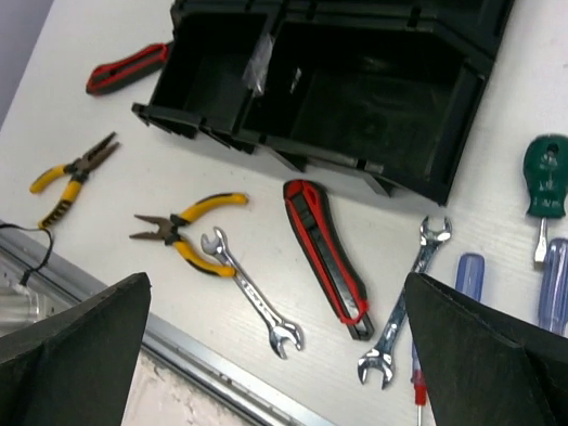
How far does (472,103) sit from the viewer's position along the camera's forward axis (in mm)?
326

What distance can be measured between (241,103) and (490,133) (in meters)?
0.205

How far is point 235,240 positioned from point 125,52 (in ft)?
1.086

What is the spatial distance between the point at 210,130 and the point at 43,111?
15.99 inches

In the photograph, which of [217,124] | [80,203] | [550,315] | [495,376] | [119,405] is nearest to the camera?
[495,376]

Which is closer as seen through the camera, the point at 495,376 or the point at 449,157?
the point at 495,376

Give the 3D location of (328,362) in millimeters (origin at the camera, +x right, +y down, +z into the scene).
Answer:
(38, 127, 361)

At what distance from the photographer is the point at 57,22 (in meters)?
0.672

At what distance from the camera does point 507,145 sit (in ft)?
1.104

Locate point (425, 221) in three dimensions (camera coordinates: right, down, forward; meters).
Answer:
(0.116, 0.007, 0.349)

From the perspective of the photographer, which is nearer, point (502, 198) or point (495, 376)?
point (495, 376)

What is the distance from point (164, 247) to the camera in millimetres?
470

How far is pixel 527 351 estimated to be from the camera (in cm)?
7.9

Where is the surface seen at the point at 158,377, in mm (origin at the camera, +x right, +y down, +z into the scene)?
(-128, 168, 429)

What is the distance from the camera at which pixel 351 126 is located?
1.310 ft

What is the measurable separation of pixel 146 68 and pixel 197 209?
0.703 ft

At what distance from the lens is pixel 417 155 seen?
0.365m

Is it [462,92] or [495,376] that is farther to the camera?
[462,92]

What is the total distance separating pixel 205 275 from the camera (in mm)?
437

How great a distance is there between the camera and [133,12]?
58.7cm

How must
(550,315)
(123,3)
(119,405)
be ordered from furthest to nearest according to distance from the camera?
(123,3) → (550,315) → (119,405)

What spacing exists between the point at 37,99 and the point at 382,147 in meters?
0.552

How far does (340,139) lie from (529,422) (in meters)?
0.343
